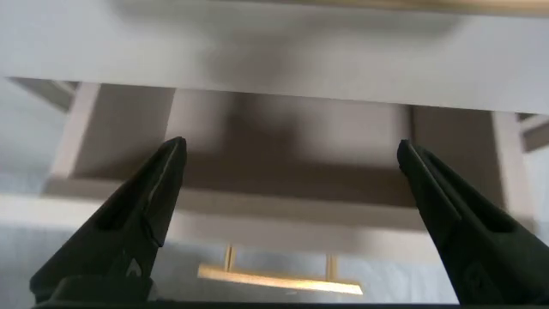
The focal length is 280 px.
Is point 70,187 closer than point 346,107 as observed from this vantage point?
Yes

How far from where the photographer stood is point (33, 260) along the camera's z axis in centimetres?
66.7

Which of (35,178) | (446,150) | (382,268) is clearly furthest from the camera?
(382,268)

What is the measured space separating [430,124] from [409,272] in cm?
45.5

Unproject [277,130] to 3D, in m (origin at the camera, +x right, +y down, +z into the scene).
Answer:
(0.005, -0.028, 0.345)

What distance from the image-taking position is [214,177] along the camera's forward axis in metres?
0.33

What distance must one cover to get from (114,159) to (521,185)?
317 mm

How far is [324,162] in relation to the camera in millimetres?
334

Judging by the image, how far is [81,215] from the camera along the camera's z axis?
0.634 feet

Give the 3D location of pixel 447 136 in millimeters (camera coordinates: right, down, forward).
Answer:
(171, -17, 272)

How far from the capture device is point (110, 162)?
23.5 centimetres

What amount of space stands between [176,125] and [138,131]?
76 millimetres

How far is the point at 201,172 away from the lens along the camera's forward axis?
336 mm

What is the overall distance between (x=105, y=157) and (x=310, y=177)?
210 millimetres

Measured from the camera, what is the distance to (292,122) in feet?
1.14

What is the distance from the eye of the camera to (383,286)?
0.62 meters

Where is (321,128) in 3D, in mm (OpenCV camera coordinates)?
(59, -31, 344)

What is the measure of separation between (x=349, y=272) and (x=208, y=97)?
0.52 metres

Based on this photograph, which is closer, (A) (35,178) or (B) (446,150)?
(B) (446,150)

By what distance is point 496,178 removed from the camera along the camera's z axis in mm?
206

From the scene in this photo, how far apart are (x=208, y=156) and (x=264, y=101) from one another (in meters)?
0.10

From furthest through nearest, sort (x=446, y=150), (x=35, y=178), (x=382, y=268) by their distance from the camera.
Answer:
(x=382, y=268)
(x=35, y=178)
(x=446, y=150)
